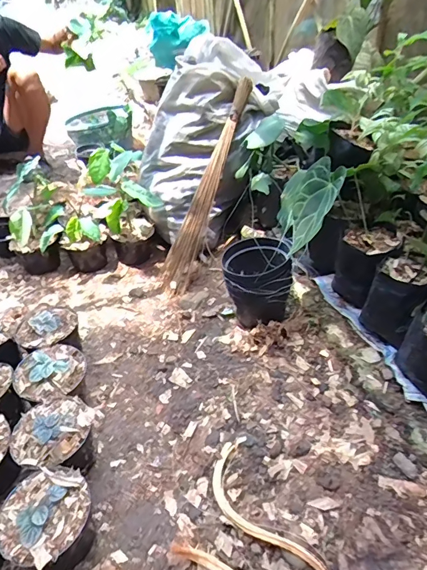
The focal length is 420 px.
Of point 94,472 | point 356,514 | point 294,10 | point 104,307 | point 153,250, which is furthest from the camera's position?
point 294,10

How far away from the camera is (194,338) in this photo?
1142 mm

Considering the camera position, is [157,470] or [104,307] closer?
[157,470]

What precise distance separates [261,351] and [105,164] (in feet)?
3.02

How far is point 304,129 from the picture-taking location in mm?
1245

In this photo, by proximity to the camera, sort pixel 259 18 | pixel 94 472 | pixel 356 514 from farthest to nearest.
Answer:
pixel 259 18
pixel 94 472
pixel 356 514

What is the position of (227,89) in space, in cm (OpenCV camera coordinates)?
(4.1, -58.8, 126.9)

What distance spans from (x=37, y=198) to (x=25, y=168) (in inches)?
4.25

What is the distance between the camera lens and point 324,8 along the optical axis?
6.910 ft

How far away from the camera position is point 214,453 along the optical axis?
857 mm

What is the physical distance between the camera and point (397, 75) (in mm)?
1331

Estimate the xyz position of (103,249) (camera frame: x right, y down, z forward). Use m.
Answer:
(-0.380, -0.122, 1.461)

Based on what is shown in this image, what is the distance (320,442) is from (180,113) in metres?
1.00

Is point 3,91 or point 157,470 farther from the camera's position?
point 3,91

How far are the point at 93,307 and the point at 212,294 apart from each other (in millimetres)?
357

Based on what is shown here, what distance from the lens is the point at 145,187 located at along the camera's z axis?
1395 millimetres

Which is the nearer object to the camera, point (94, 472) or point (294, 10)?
point (94, 472)

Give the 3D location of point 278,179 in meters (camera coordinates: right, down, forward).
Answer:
(0.209, -0.336, 1.346)

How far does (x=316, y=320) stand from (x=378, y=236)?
10.49 inches

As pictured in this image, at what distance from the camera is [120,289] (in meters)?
1.33

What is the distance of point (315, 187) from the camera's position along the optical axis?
3.155 ft

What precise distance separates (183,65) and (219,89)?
0.445 ft

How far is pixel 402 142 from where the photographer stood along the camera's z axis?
4.060 feet
